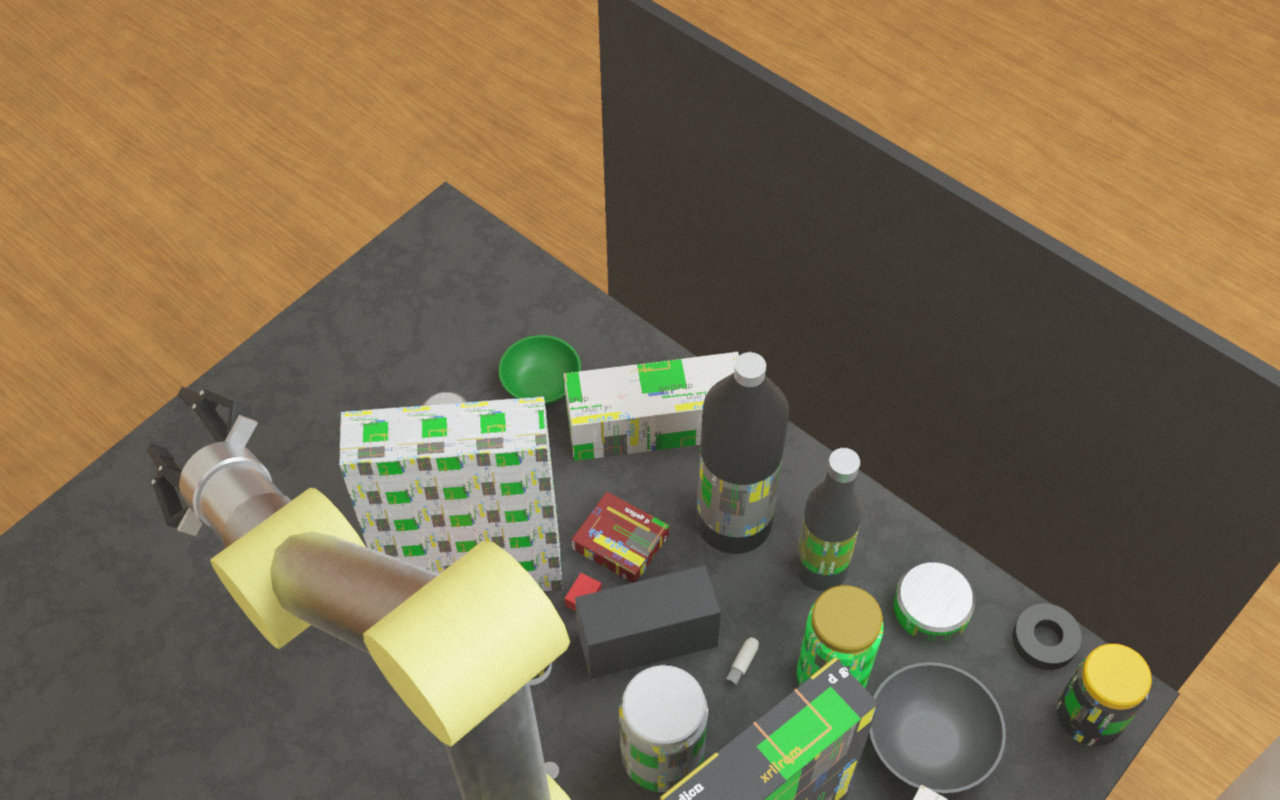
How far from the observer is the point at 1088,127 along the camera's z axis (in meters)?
3.171

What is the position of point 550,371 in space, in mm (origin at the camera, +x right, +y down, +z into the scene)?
(-110, -35, 1787)

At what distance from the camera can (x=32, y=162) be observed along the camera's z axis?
312.6 centimetres

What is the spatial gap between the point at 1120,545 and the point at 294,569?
51.26 inches

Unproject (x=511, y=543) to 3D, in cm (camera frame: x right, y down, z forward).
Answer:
(-13.5, 15.0, 152.7)

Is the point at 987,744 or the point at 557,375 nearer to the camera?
the point at 987,744

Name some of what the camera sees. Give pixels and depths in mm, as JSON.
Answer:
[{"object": "box", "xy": [620, 537], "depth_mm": 1637}]

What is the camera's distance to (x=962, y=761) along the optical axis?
4.961 feet

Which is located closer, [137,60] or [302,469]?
[302,469]

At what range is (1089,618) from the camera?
2.202 m

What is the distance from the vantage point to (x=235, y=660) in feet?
5.194

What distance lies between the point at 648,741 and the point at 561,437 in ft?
1.504

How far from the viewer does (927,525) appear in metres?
1.672

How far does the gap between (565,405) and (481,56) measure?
68.69 inches

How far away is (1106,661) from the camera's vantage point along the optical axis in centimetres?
145.7

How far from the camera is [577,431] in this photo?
1.668 meters

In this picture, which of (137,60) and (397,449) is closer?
(397,449)

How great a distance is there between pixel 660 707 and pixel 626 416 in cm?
37.9
